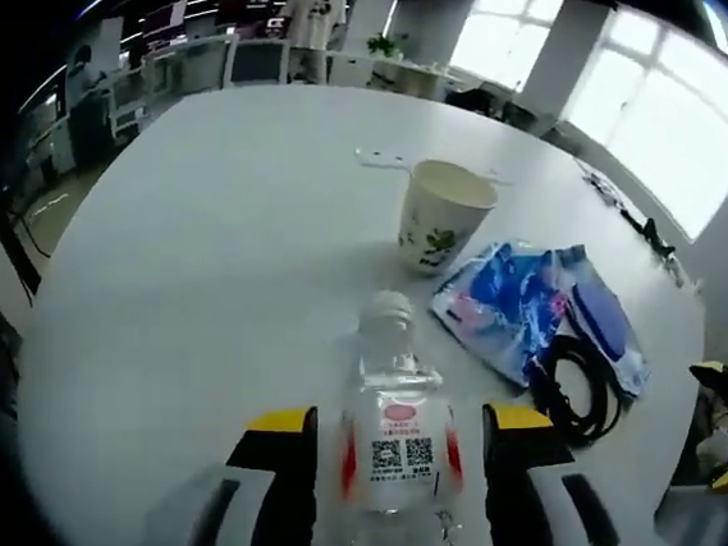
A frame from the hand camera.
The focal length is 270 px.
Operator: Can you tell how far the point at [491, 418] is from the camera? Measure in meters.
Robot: 0.077 m.
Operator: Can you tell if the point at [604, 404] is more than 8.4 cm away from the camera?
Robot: Yes.
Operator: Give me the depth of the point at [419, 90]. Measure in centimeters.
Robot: 271.0 cm.
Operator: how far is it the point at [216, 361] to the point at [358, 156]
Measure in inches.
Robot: 12.4 in.
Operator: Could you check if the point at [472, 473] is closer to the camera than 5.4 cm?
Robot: No.
